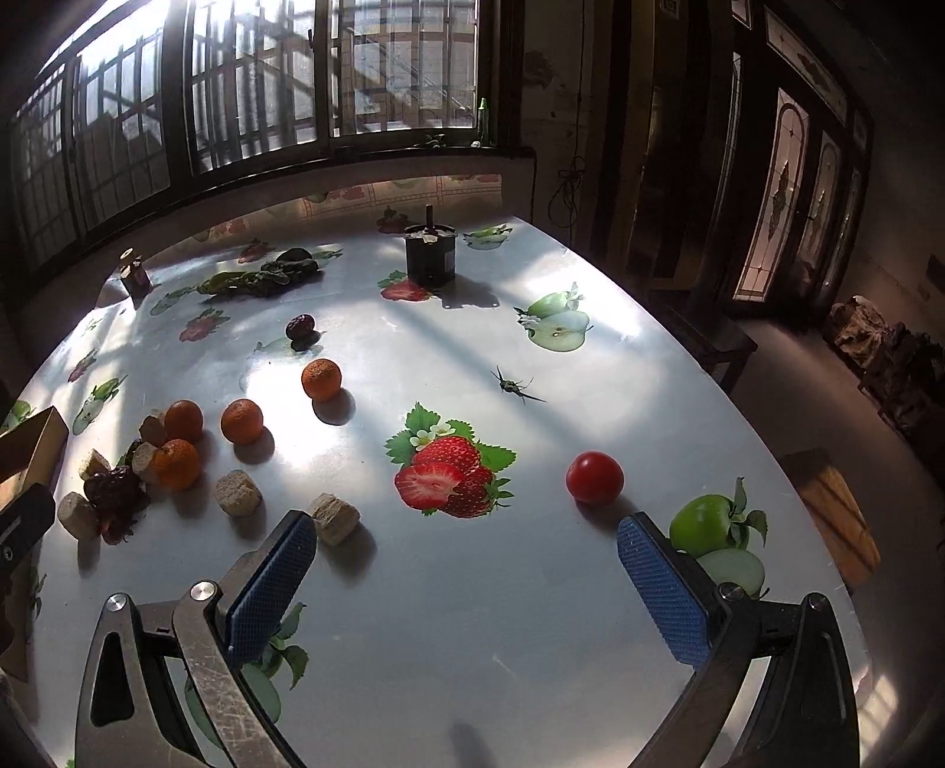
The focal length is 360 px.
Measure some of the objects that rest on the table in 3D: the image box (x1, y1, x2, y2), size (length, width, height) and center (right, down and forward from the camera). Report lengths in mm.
1. red tomato: [566, 451, 624, 505], [29, 24, 26], [67, 56, 188] mm

